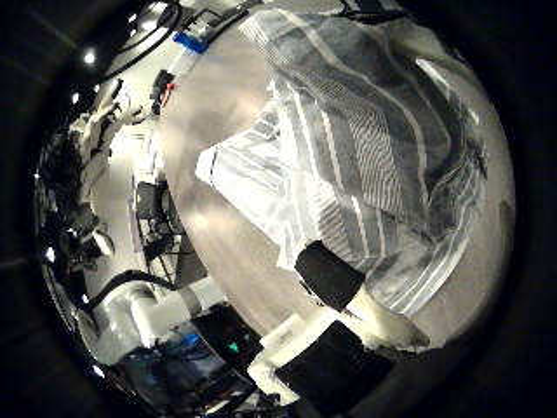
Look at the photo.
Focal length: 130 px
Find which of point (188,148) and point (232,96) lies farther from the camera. point (188,148)
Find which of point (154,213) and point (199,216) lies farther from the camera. point (154,213)
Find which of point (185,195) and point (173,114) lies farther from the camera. point (173,114)
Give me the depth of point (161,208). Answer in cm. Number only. 124.6
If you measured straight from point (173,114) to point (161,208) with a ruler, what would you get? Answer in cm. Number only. 124.4
